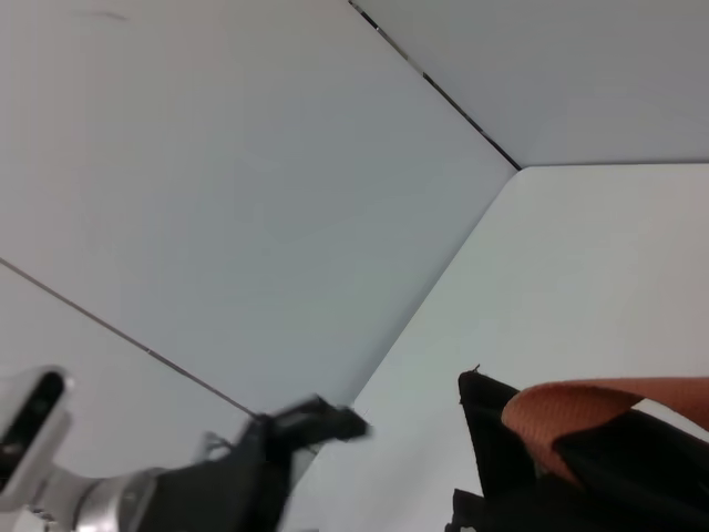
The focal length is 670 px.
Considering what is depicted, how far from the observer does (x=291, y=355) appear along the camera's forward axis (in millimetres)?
785

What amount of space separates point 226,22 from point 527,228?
38.6 centimetres

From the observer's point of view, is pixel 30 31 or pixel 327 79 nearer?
pixel 30 31

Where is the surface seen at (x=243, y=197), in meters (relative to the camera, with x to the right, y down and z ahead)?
(-0.131, -0.076, 0.737)

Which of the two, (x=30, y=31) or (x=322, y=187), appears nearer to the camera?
(x=30, y=31)

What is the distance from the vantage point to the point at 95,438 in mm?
722

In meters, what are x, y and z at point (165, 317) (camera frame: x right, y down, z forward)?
(-0.213, 0.054, 0.729)

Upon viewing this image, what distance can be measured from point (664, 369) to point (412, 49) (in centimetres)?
45.1

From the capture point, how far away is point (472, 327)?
0.695m

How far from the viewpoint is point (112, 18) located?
2.182 feet

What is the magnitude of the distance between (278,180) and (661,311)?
41.8 cm

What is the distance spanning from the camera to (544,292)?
2.099ft

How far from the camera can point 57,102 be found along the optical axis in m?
0.660

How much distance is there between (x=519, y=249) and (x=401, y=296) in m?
0.167

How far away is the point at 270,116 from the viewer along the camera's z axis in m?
0.734

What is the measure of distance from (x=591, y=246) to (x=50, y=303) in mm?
535

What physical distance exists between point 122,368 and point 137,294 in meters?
0.082

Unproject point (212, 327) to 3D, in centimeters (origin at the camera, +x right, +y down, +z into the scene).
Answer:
(-16.8, 6.7, 74.8)

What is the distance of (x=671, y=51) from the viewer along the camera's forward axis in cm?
50.2

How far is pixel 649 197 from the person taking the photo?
60.8 cm

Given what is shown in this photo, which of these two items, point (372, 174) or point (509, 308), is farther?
point (372, 174)
